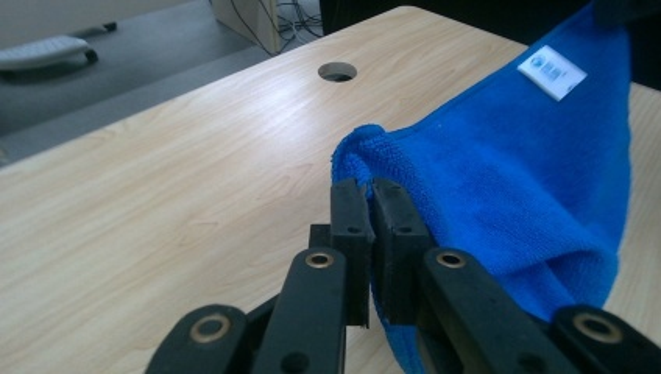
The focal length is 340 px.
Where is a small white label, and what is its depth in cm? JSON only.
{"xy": [547, 67], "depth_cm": 19.6}
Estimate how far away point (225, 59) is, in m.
1.61
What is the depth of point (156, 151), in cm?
32.4
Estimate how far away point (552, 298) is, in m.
0.18
